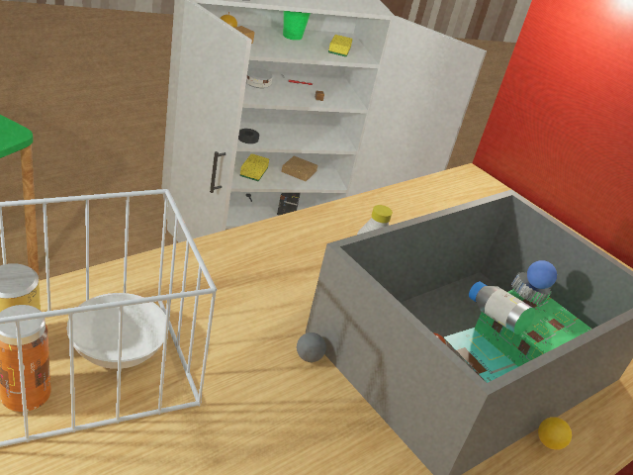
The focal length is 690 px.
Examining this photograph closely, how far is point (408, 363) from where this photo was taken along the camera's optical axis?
34.43 inches

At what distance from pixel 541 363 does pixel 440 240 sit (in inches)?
12.55

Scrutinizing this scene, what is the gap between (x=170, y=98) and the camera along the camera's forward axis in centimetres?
220.3

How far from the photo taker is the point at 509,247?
3.936 feet

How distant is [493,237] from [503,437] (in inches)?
15.95

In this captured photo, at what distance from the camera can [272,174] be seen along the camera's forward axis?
2367 mm

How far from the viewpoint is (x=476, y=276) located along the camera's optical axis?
49.28 inches

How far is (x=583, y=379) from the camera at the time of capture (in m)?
0.979

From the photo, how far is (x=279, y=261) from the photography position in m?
1.182

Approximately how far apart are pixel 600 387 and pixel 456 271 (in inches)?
11.38

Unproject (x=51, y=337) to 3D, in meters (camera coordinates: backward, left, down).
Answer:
(-0.944, 0.367, 0.139)

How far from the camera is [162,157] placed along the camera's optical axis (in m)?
2.638

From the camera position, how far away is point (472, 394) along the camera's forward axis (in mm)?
798

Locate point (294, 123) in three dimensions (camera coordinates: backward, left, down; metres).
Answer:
(-2.375, 0.077, -0.393)

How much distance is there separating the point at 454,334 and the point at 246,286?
33.5 centimetres

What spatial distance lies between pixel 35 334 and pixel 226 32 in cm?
113.8

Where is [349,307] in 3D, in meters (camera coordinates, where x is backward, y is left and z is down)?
(-0.947, -0.045, 0.095)

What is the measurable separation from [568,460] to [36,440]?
69.0 cm
